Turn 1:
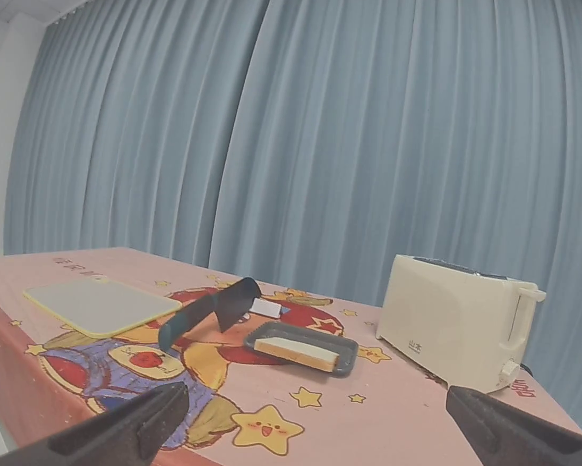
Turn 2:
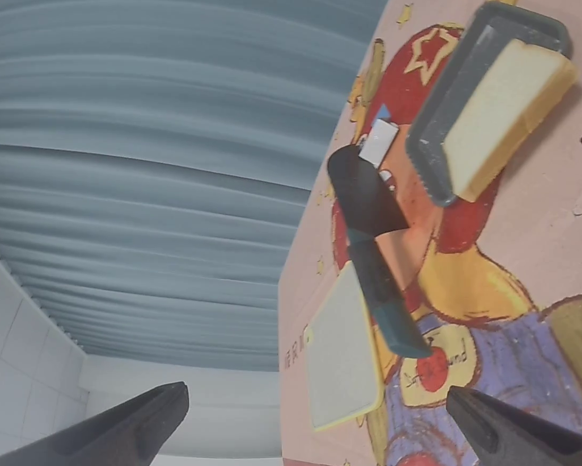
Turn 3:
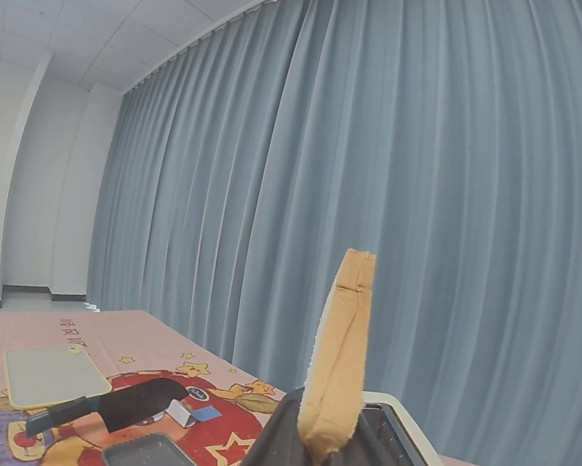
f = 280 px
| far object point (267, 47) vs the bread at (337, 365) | Point (267, 47). |
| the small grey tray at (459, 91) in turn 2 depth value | 193 mm. |
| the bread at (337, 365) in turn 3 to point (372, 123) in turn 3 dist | 1166 mm. |
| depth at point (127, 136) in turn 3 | 2927 mm. |
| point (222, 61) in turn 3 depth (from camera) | 1889 mm. |
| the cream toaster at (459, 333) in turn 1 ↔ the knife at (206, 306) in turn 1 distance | 341 mm. |
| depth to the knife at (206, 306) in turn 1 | 366 mm. |
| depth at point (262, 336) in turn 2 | 2554 mm. |
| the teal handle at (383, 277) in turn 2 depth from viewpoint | 202 mm. |
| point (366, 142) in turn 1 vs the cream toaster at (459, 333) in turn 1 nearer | The cream toaster at (459, 333) in turn 1. |
